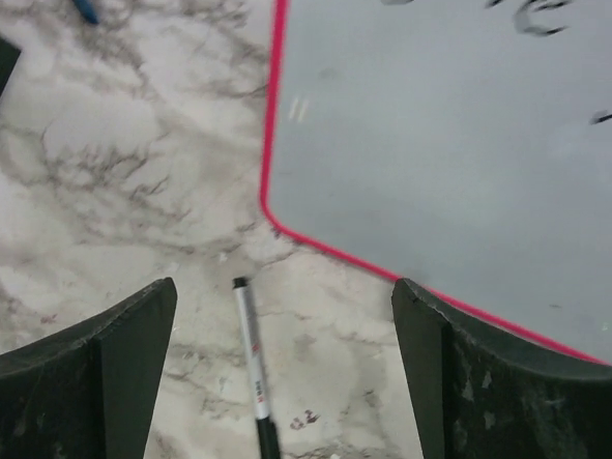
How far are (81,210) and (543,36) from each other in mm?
323

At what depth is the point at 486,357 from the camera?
8.3cm

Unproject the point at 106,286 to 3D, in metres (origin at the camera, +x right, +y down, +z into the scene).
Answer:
(-0.157, 0.045, 0.315)

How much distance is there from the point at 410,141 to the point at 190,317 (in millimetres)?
207

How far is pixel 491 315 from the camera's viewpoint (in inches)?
9.98

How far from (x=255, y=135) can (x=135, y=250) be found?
129 millimetres

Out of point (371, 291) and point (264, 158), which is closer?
point (264, 158)

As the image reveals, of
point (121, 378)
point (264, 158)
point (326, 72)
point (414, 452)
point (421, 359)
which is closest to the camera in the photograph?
point (121, 378)

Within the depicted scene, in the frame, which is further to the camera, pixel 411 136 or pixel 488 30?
pixel 411 136

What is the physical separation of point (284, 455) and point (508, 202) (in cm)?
22.9

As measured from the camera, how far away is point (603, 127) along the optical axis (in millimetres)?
157

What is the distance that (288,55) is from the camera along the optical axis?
188 millimetres

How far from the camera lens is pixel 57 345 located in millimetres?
86

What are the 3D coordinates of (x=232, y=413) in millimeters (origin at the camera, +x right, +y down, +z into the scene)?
(-54, 136, 295)

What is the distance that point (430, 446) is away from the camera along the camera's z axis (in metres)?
0.113

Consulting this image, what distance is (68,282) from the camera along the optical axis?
0.319 m

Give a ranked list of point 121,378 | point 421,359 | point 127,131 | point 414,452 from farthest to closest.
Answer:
point 127,131 > point 414,452 > point 421,359 > point 121,378

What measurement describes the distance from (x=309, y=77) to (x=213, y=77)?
0.153 meters

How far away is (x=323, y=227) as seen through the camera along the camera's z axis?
259 mm

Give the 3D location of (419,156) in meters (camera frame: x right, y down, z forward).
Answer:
(0.055, -0.035, 0.197)

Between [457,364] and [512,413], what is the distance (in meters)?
0.025

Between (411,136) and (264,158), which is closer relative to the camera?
(411,136)

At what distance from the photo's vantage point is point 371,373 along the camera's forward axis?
0.286 m
